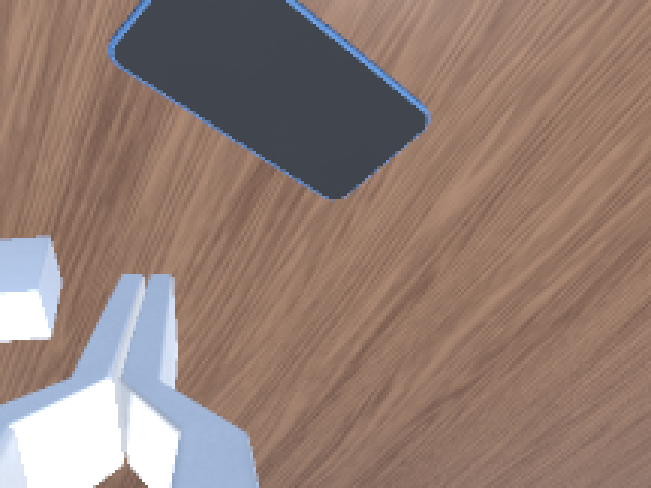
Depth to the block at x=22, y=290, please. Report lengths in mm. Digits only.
298
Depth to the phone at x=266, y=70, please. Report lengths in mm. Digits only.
266
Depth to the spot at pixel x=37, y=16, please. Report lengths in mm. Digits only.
232
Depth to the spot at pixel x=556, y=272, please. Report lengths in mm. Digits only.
437
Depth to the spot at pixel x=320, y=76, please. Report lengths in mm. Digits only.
274
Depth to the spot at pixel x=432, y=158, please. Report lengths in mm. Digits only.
338
